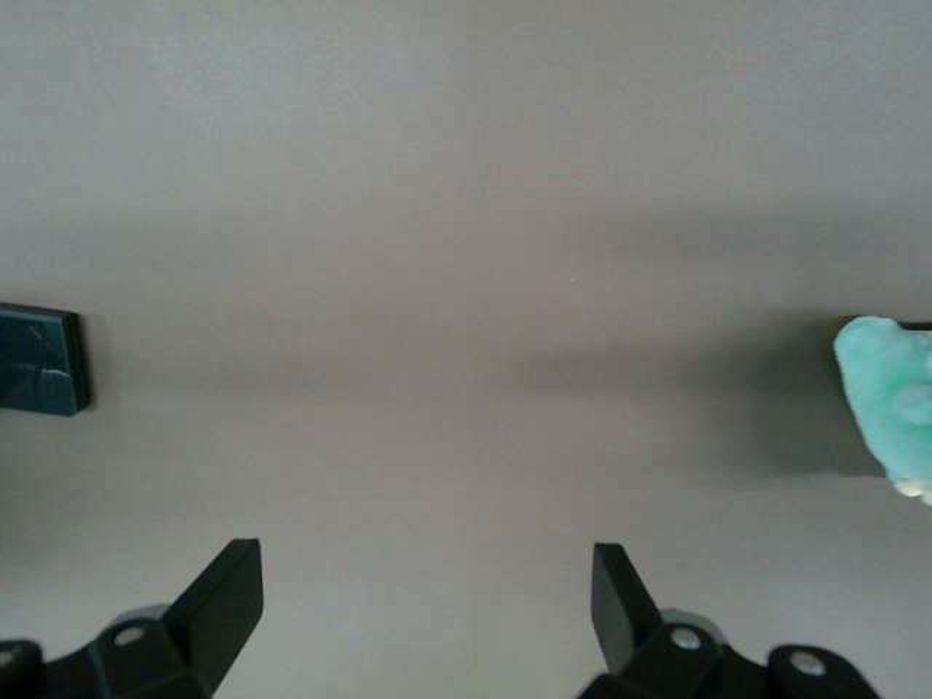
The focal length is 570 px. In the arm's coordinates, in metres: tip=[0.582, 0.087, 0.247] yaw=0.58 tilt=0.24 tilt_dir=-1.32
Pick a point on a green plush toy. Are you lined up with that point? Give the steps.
Green plush toy: at (889, 401)
Where the gripper would land: (479, 315)
Error right in the picture ≈ 0.248 m
Error up in the picture ≈ -0.030 m
Picture right, in the arm's axes = (cos(yaw), sin(yaw)) = (cos(0.58), sin(0.58)) = (0.836, 0.548)
Picture up, in the arm's axes = (-sin(yaw), cos(yaw)) = (-0.548, 0.836)
Move = error right * picture right + error up * picture up = 0.248 * (0.836, 0.548) + (-0.030) * (-0.548, 0.836) = (0.224, 0.111) m
New position = tip + move = (0.582, 0.087) + (0.224, 0.111) = (0.806, 0.198) m
Length of the move = sqrt(0.224^2 + 0.111^2) = 0.250 m
Lined up (within 0.02 m)? 0.250 >= 0.02, so no
